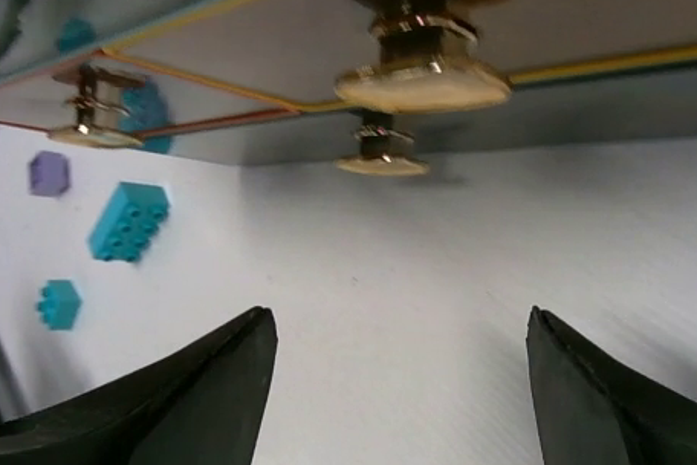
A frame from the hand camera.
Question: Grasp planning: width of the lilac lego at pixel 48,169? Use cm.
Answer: 3.5 cm

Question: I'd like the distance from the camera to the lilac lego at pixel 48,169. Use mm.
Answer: 532 mm

